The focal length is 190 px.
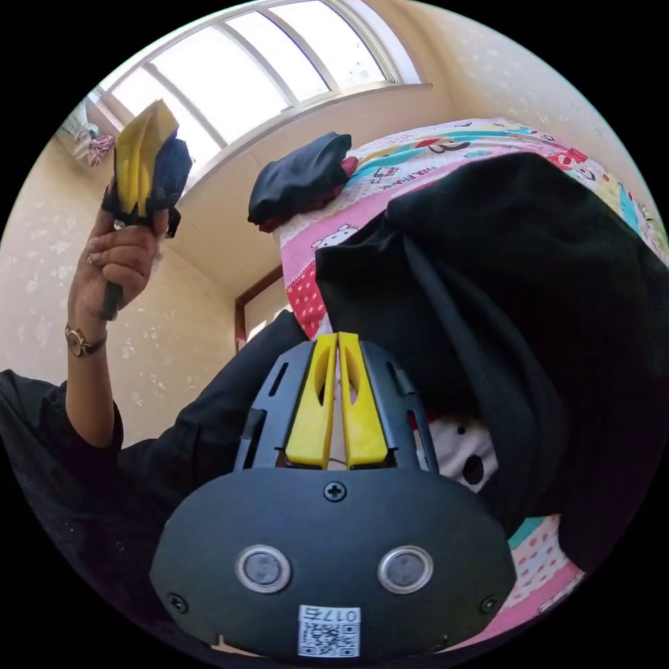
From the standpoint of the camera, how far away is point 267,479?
4.6 cm

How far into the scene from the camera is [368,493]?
0.043m

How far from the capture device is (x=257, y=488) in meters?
0.043

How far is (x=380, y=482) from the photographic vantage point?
4.5 cm

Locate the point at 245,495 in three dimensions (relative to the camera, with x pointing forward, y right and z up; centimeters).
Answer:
(4.1, -2.4, -4.3)

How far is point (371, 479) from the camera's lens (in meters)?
0.046

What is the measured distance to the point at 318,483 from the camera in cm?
4.5

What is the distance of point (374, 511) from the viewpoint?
0.127 feet

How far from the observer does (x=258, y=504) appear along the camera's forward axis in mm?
40

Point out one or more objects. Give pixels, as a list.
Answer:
- bed (431, 150)
